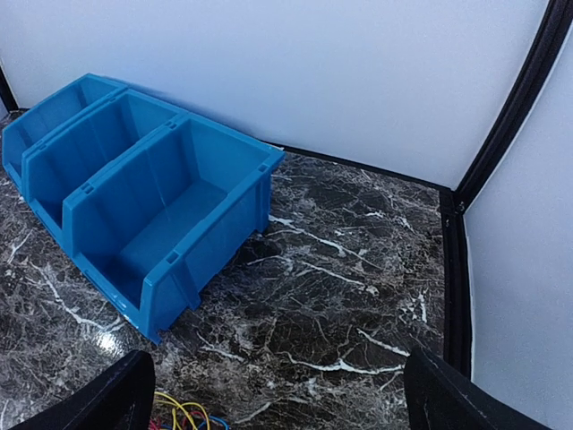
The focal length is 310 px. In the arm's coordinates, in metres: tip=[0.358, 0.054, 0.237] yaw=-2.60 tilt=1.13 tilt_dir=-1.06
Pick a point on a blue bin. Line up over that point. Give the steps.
Blue bin: at (159, 219)
Where the gripper would land: (264, 409)
Offset right in the picture ~ -0.153 m
Offset up in the picture ~ 0.235 m
Picture right, in the arm's axes = (cos(yaw), sin(yaw)) = (cos(-2.60), sin(-2.60)) = (-0.857, -0.516)
Picture up, in the arm's axes = (-sin(yaw), cos(yaw)) = (0.516, -0.857)
Move = offset right * picture right + offset up * picture up = -0.153 * (-0.857, -0.516) + 0.235 * (0.516, -0.857) = (0.252, -0.122) m
Target = tip + move = (0.358, 0.054) + (0.252, -0.122) = (0.610, -0.068) m
Length of the move = sqrt(0.252**2 + (-0.122)**2) = 0.280 m
Already lined up (within 0.02 m)? 0.280 >= 0.02, so no
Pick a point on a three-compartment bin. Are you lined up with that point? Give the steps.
Three-compartment bin: at (148, 190)
Where the gripper would land: (264, 409)
Offset right in the picture ~ -0.159 m
Offset up in the picture ~ 0.244 m
Picture right, in the arm's axes = (cos(yaw), sin(yaw)) = (cos(-2.60), sin(-2.60)) = (-0.857, -0.516)
Picture up, in the arm's axes = (-sin(yaw), cos(yaw)) = (0.516, -0.857)
Move = offset right * picture right + offset up * picture up = -0.159 * (-0.857, -0.516) + 0.244 * (0.516, -0.857) = (0.262, -0.127) m
Target = tip + move = (0.358, 0.054) + (0.262, -0.127) = (0.620, -0.073) m
Length of the move = sqrt(0.262**2 + (-0.127)**2) = 0.291 m
Lined up (within 0.02 m)? 0.291 >= 0.02, so no
